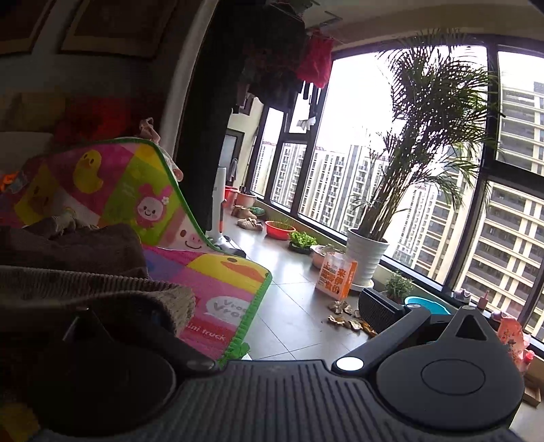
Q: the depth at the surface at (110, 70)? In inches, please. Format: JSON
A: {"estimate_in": 39.8}
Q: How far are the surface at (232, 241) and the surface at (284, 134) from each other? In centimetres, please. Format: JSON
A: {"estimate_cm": 183.5}
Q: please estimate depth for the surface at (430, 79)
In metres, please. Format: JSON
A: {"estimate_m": 1.265}
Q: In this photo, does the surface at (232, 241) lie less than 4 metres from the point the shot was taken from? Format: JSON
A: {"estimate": true}
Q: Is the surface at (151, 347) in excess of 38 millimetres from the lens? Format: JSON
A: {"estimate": true}
